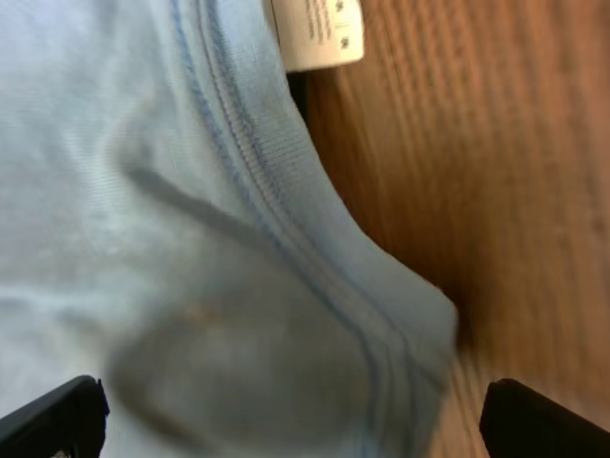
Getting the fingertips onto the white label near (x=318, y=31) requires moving zero inches to the right, three inches up and two inches forward.
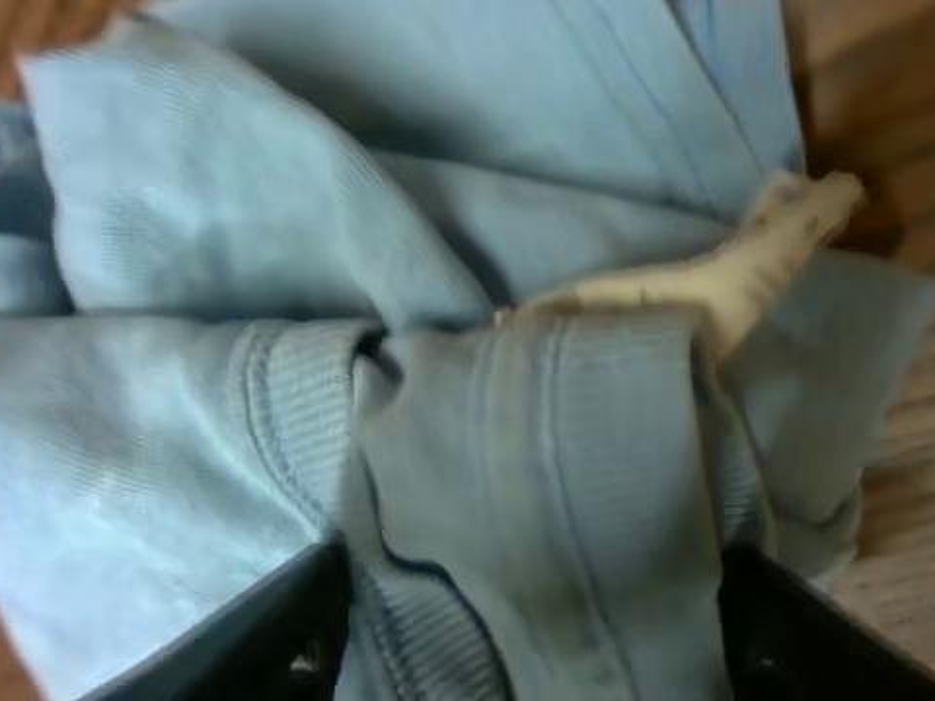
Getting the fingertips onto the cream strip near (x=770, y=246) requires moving one inch to the right, two inches up and one inch forward.
